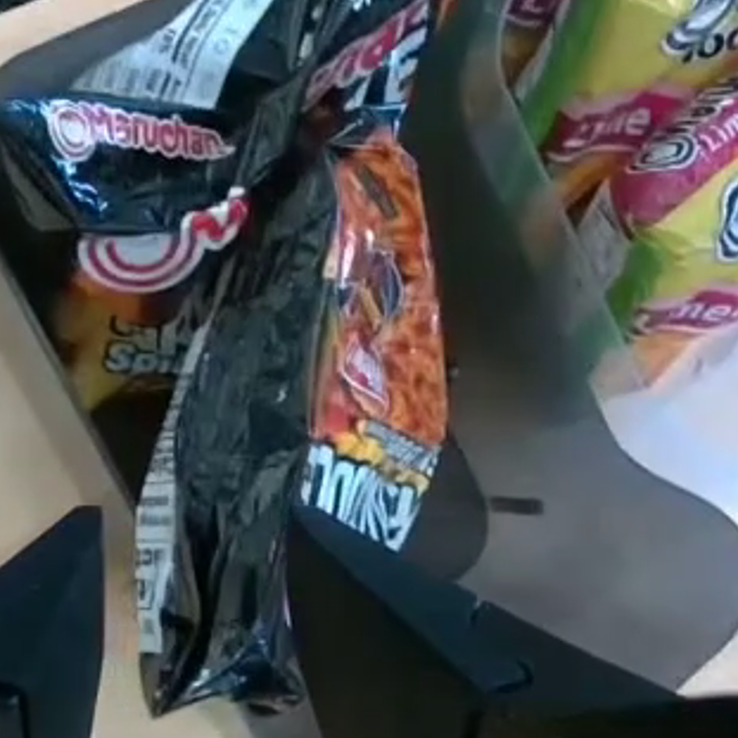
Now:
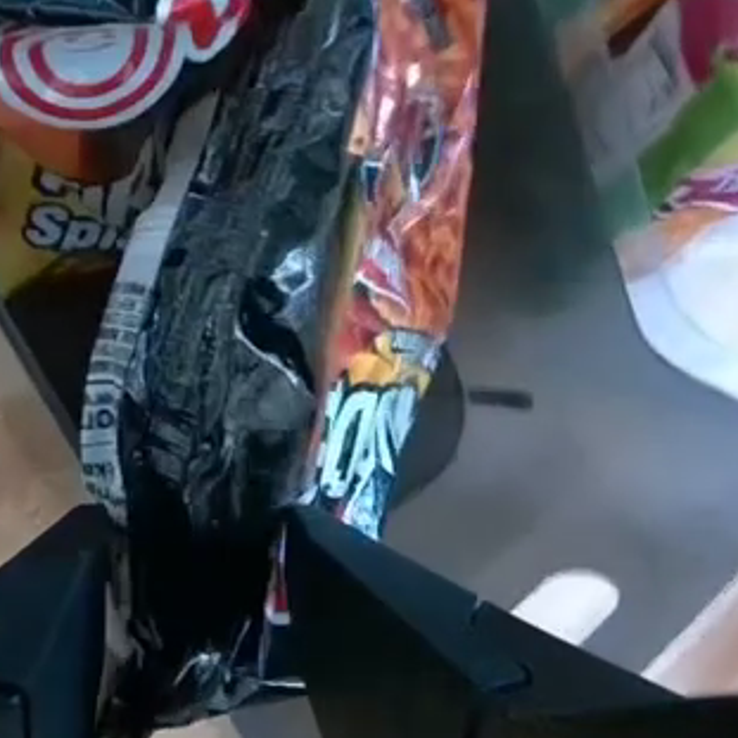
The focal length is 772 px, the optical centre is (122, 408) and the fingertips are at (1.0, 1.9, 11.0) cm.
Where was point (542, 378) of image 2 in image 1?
[549, 487]
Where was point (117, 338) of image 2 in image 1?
[166, 435]
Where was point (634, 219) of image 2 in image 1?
[610, 342]
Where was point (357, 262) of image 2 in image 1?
[335, 357]
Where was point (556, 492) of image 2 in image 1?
[568, 590]
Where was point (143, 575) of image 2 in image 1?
[179, 600]
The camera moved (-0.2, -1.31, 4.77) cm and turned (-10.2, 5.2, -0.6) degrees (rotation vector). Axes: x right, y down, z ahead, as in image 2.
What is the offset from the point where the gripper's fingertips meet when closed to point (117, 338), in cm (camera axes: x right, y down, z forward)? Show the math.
Match in image 1: (166, 435)
Lens distortion: small
Without the rotation = (166, 435) rotated by (10.2, -5.2, 0.6) degrees = (96, 297)
Parallax in y = 297 - 338 = -41 px
Pixels from centre = 297 - 408 = -111 px
Depth = (focal length × move down - pixels from centre × move ahead) / parallax = (772 × (-1.31) - (-111) × 4.77) / (-41) = (-1011.32 - (-529.47)) / (-41) = -481.85 / (-41) = 11.8 cm
Right of the camera = (x - centre x) × depth / focal length = (117 - 122) × 11.8 / 772 = -0.1 cm
Down from the camera = (y - centre y) × depth / focal length = (338 - 408) × 11.8 / 772 = -1.1 cm
From the fingertips = (right, down, depth) - fingertips = (-0.1, -1.1, 11.8) - (1.0, 1.9, 11.0) = (-1.1, -3.0, 0.8) cm
If I closed now, would that point be between the fingertips? no
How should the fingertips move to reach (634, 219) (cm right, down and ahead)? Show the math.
Match in image 1: (610, 342)
Lens distortion: small
Without the rotation = (610, 342) rotated by (10.2, -5.2, 0.6) degrees = (531, 212)
Parallax in x = 531 - 634 = -103 px
Pixels from centre = 531 - 122 = 409 px
Depth = (focal length × move right - pixels from centre × move ahead) / parallax = (772 × (-0.2) - 409 × 4.77) / (-103) = (-154.4 - 1950.93) / (-103) = -2105.33 / (-103) = 20.4 cm
Right of the camera ≈ 13.7 cm
Down from the camera ≈ -5.1 cm
From the fingertips = (right, down, depth) - fingertips = (13.7, -5.1, 20.4) - (1.0, 1.9, 11.0) = (12.7, -7.0, 9.4) cm
If I closed now, would that point be between the fingertips? no
